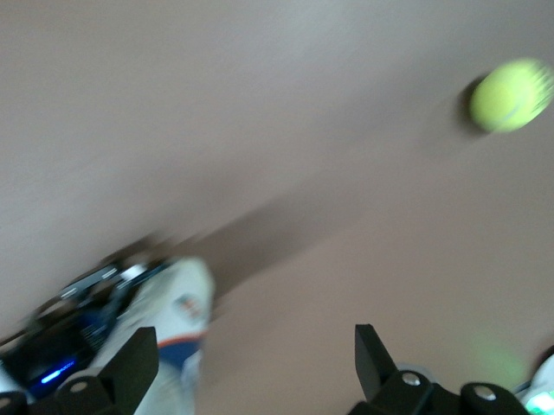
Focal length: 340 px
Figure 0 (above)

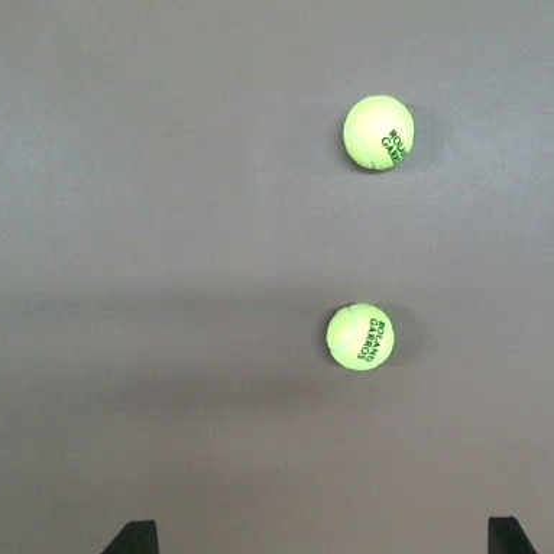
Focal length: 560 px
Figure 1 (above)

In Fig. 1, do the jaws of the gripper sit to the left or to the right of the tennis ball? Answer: left
